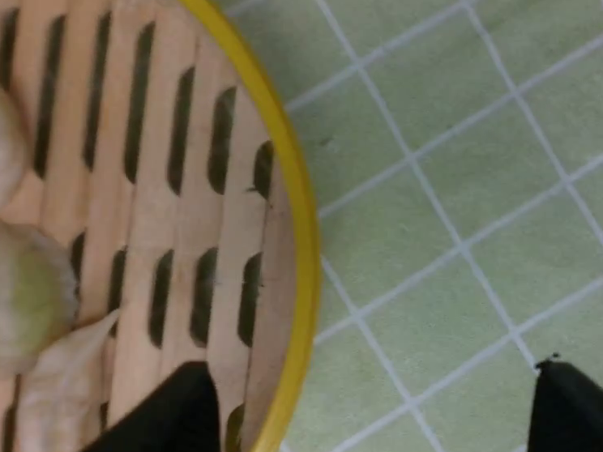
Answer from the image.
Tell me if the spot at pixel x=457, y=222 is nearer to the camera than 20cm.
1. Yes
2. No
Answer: 2
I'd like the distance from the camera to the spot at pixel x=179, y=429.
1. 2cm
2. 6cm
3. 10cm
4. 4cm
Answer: 3
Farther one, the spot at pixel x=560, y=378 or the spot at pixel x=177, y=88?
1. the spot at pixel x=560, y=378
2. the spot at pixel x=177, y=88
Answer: 2
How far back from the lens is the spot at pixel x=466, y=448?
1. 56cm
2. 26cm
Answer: 2
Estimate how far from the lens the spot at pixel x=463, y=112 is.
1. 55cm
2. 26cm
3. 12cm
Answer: 2
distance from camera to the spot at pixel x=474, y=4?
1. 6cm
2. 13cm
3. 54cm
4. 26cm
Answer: 4
